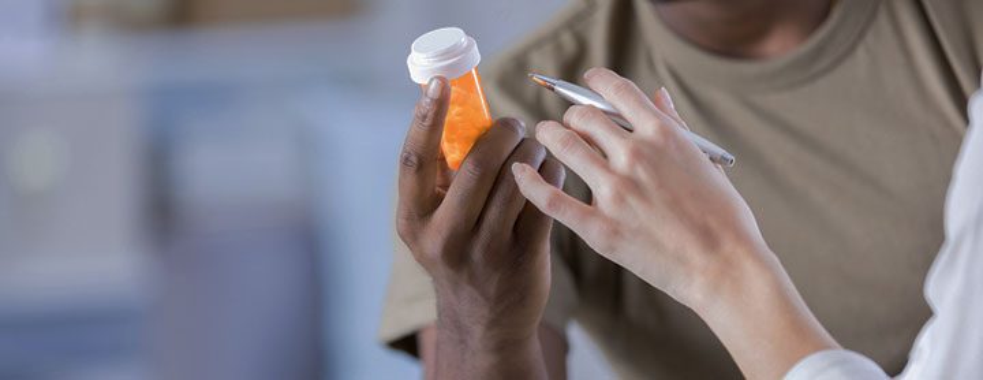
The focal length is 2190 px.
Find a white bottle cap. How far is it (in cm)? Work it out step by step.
Pixel: (443, 55)
Endpoints: (407, 64), (477, 45)
Apparent size = sqrt((477 - 407)^2 + (64 - 45)^2) = 73 px
True size: about 4.1 cm
Distance from the camera = focal length * true size / apparent size = 2190 * 4.1 / 73 = 123.0 cm
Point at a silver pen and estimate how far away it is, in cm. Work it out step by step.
Pixel: (617, 118)
Endpoints: (530, 74), (732, 159)
Apparent size = sqrt((732 - 530)^2 + (159 - 74)^2) = 219 px
True size: about 12.6 cm
Distance from the camera = focal length * true size / apparent size = 2190 * 12.6 / 219 = 126.0 cm
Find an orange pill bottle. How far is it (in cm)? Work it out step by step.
Pixel: (463, 86)
Endpoints: (438, 29), (463, 160)
Apparent size = sqrt((463 - 438)^2 + (160 - 29)^2) = 133 px
True size: about 7.7 cm
Distance from the camera = focal length * true size / apparent size = 2190 * 7.7 / 133 = 126.8 cm
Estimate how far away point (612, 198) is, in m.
1.171
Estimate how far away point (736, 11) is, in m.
1.607
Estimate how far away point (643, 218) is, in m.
1.168
